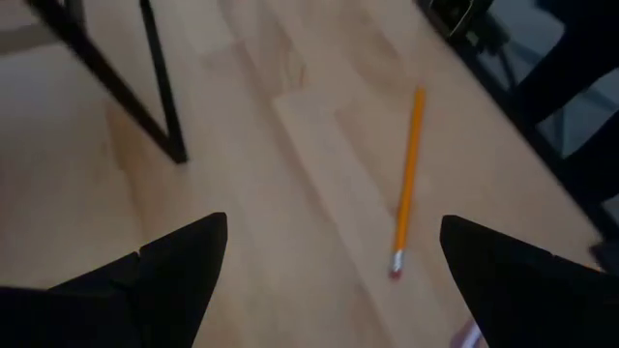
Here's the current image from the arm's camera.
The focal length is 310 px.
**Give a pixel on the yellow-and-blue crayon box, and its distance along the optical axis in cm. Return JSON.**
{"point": null, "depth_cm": null}

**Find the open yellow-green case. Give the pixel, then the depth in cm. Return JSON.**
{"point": null, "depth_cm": null}

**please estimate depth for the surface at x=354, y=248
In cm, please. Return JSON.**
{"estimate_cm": 24.4}

